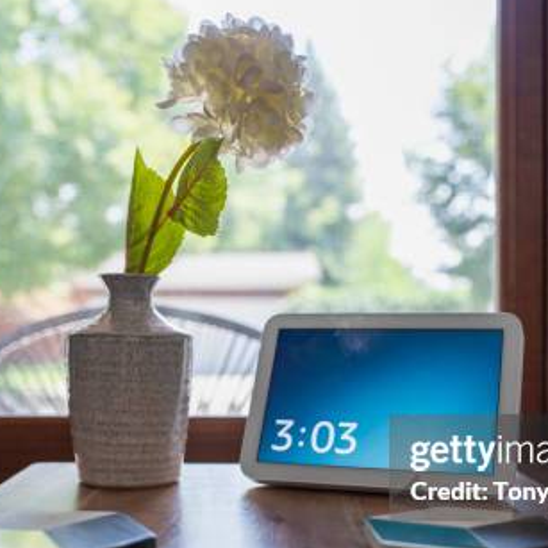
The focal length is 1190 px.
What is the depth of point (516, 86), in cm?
105.7
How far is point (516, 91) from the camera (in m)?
1.057
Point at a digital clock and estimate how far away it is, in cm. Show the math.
Pixel: (370, 388)
Endpoints: (250, 418), (504, 350)
Size in the image = √((504 − 250)² + (418 − 350)²) = 263 px
Actual size ≈ 18.9 cm
Distance = focal length × actual size / size in the image = 1190 × 18.9 / 263 = 85.5 cm
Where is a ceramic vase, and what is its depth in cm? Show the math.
Pixel: (129, 390)
Endpoints: (127, 486), (131, 275)
Size in the image = √((131 − 127)² + (486 − 275)²) = 211 px
Actual size ≈ 14.8 cm
Distance = focal length × actual size / size in the image = 1190 × 14.8 / 211 = 83.5 cm
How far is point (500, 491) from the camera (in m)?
0.818
